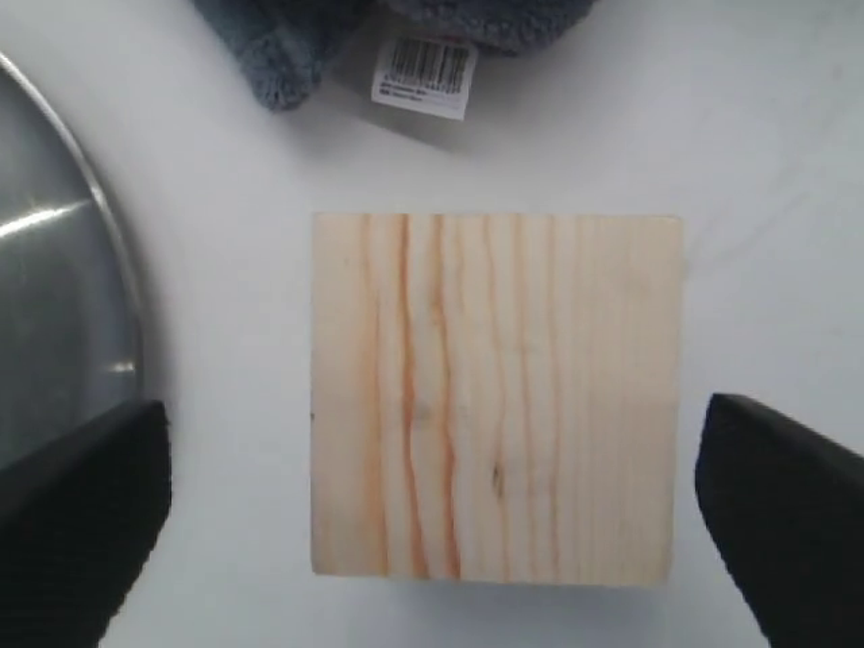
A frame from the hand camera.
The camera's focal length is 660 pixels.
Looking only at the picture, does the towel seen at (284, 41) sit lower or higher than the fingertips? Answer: Higher.
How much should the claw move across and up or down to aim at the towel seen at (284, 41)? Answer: 4.3 cm to the left, then 7.2 cm up.
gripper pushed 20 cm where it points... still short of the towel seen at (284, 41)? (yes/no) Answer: No.
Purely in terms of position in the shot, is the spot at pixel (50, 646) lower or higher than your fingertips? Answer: Lower.
